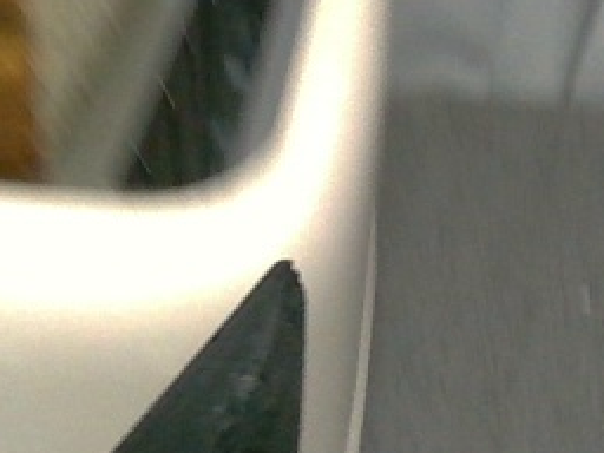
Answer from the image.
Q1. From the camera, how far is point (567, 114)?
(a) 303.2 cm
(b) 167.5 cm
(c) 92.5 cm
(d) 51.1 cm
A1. d

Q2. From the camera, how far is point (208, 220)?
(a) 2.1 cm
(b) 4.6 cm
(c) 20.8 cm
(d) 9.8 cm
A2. c

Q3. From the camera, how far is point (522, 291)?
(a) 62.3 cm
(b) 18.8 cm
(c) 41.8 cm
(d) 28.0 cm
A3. c

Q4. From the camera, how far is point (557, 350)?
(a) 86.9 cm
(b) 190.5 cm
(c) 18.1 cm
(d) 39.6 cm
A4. d

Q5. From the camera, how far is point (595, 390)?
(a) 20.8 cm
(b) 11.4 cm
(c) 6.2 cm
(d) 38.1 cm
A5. d

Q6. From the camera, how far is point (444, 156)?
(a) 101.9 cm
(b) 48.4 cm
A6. b

